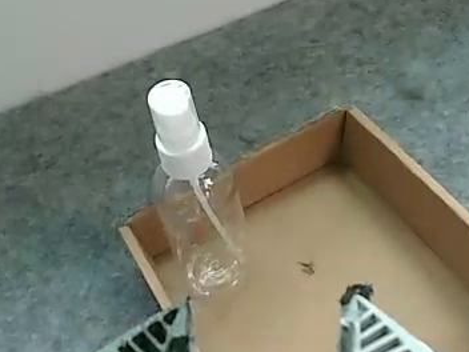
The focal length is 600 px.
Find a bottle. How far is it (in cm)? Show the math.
Location: (195, 191)
Endpoints: (154, 197), (232, 176)
Span in the image = √((232 - 154)² + (197 - 176)²) = 81 px
True span ≈ 3.8 cm
Depth = focal length × true span / span in the image = 600 × 3.8 / 81 = 28.1 cm
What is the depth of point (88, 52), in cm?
45.1
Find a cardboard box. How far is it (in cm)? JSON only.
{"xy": [343, 208], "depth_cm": 36.1}
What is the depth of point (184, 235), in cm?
29.2
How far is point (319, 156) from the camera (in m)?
0.370
